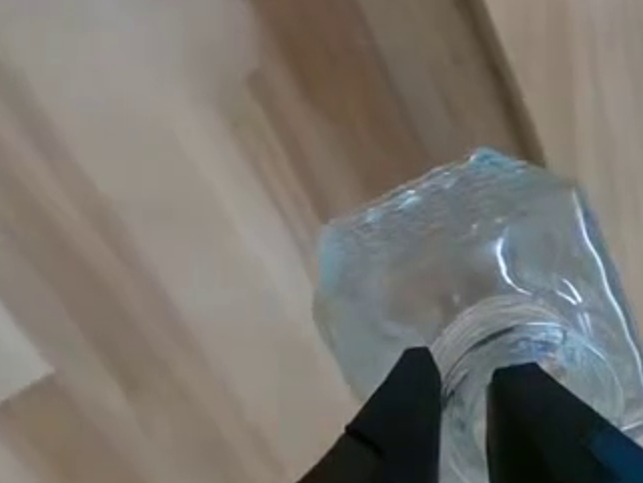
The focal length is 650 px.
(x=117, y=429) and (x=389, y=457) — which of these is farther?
(x=117, y=429)

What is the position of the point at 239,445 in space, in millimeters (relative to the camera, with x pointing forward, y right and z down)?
(270, -33, 84)

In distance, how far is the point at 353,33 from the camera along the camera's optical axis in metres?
0.23

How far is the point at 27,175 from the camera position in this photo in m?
0.24

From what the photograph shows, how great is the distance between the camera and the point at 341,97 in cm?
24.0

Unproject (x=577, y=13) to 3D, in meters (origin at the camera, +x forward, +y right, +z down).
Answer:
(0.193, 0.078, -0.070)

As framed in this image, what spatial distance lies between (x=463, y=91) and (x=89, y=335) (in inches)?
6.61

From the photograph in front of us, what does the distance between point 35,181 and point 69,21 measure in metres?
0.06

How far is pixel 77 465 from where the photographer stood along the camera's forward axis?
0.27 metres

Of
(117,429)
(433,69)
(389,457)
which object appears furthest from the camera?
(117,429)

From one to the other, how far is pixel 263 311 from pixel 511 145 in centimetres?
11.6

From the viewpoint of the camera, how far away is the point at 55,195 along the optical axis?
241 millimetres

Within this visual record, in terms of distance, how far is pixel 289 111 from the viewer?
0.24 m

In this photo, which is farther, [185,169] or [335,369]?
[335,369]

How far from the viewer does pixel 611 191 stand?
20.7 cm

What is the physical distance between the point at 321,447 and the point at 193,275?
3.57 inches

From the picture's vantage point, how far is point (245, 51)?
0.23m
